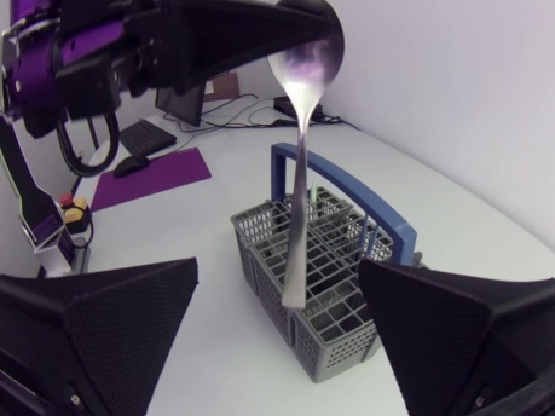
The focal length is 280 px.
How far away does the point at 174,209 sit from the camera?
59.2 centimetres

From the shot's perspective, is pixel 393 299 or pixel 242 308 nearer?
pixel 393 299

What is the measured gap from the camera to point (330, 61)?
0.419 ft

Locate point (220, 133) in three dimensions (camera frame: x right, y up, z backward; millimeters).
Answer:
(-215, 279, -995)

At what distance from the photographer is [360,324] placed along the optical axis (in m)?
0.220

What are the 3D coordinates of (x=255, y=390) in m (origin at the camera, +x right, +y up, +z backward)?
(-0.026, -0.217, -0.275)

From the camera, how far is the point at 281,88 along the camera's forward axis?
1.469m

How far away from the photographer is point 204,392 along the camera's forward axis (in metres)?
0.270

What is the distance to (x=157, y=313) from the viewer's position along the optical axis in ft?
0.241

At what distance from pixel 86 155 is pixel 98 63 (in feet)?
9.998

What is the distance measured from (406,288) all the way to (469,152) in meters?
0.689

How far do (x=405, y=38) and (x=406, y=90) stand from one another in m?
0.159

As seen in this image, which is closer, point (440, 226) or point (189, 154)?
point (440, 226)

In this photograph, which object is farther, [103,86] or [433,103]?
[433,103]

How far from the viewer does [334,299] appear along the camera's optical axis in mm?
249

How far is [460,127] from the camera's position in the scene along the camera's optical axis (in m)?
0.569

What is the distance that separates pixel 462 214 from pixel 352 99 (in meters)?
0.612

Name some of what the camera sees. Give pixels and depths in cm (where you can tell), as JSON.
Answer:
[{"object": "spoon", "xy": [298, 238]}, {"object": "basket", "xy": [329, 281], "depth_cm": 27.0}]
